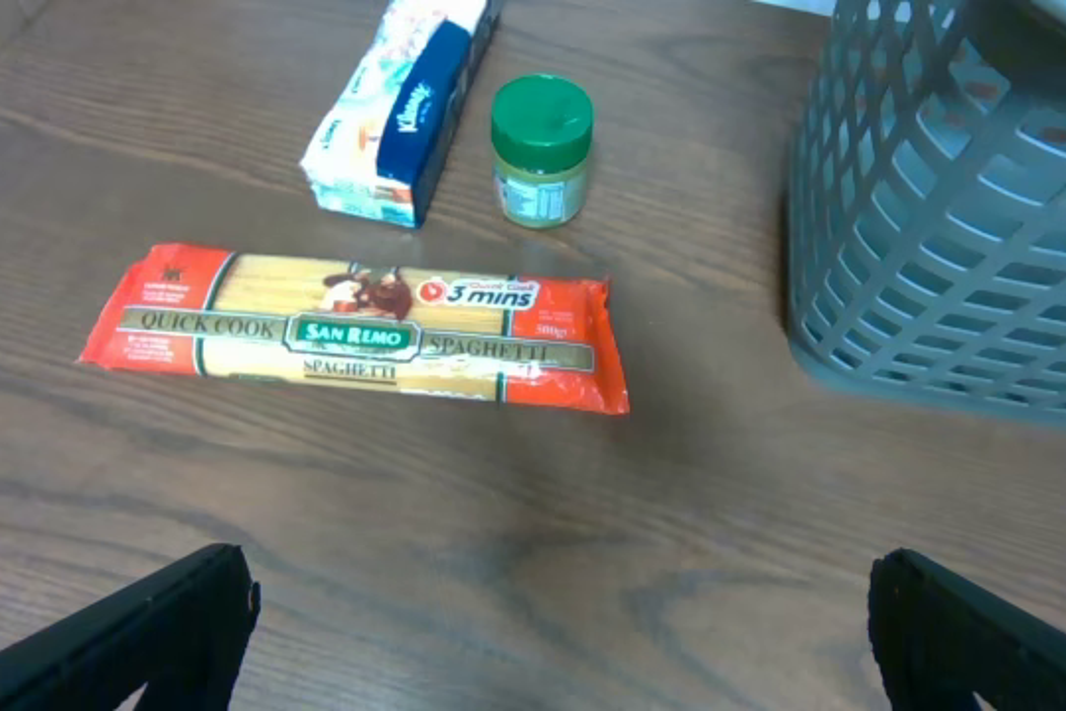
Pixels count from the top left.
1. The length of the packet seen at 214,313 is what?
0.307 meters.
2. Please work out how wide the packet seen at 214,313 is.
0.080 meters.
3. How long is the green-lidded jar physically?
0.099 meters.
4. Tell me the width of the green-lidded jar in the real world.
0.061 meters.
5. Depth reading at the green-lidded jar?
0.402 meters.
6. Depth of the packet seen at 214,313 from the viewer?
0.382 meters.
